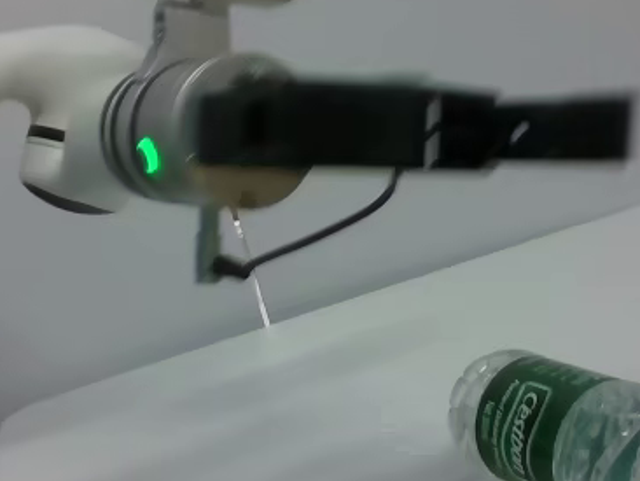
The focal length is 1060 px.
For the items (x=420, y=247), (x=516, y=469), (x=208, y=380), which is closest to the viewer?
(x=516, y=469)

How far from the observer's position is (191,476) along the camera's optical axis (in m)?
0.597

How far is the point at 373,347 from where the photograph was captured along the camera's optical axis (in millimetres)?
725

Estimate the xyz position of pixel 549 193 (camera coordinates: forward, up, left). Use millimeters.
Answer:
(881, 39, -192)

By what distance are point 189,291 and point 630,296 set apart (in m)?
0.340

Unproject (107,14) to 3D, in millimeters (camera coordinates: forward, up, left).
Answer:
(779, 164, 155)

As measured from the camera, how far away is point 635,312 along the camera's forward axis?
664mm

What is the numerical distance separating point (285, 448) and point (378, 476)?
81 mm

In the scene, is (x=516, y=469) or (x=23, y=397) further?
(x=23, y=397)

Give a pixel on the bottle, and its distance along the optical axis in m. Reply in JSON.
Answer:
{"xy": [623, 446], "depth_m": 0.401}

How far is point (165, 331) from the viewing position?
0.841m

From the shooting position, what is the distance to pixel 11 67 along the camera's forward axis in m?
0.470

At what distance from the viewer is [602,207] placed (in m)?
0.893

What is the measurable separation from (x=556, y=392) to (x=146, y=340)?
465 millimetres

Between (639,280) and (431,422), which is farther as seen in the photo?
(639,280)

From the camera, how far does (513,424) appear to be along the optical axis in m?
0.449

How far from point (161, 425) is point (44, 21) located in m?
0.305

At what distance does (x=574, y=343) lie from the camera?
0.638 meters
